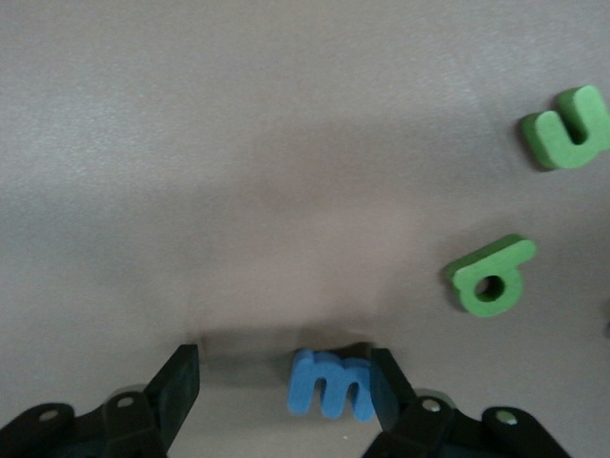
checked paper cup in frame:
no
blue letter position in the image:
(330,384)
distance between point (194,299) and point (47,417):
0.058 metres
